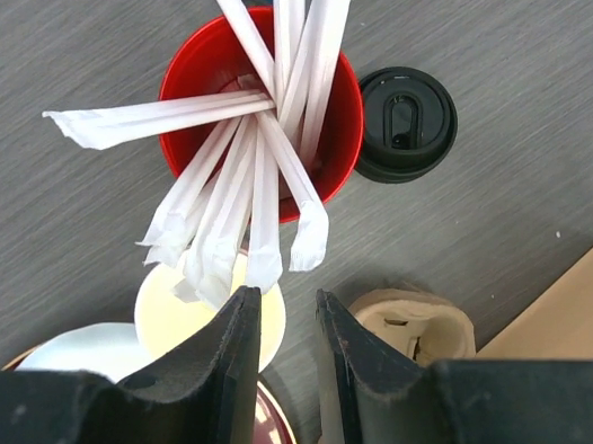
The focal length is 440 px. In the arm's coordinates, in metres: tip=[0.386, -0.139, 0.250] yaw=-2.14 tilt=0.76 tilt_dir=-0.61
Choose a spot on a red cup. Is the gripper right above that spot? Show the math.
Red cup: pixel (211, 59)
Spot straight below the gripper: (283, 275)
Error right in the image ≈ -0.038 m
Error up in the image ≈ 0.106 m
Image right, in the arm's axes = (cos(yaw), sin(yaw)) = (cos(-2.14), sin(-2.14)) = (-0.539, -0.842)
Image up, in the arm's axes = (-sin(yaw), cos(yaw)) = (0.842, -0.539)
Move = error right * image right + error up * image up = -0.038 * (-0.539, -0.842) + 0.106 * (0.842, -0.539) = (0.110, -0.025) m
Goal = tip + move = (0.386, -0.139) + (0.110, -0.025) = (0.496, -0.164) m
Distance to move = sqrt(0.110^2 + (-0.025)^2) = 0.113 m
Lined up (within 0.02 m)? 0.113 >= 0.02, so no
